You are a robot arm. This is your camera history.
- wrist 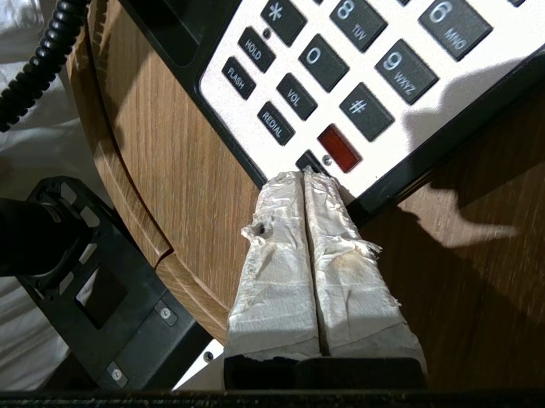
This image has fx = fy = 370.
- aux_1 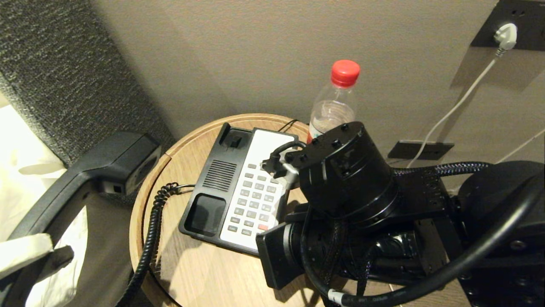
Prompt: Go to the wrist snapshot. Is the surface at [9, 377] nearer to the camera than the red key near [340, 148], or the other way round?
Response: red key near [340, 148]

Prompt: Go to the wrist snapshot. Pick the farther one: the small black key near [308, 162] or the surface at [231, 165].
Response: surface at [231, 165]

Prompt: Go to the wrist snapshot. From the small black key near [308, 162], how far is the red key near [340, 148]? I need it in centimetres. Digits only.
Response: 1.3

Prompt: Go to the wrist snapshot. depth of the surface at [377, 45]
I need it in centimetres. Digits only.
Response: 10.2

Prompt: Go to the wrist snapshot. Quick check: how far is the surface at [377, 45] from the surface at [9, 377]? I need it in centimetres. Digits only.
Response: 98.6

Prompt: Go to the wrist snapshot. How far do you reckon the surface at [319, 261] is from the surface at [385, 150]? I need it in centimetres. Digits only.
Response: 4.3

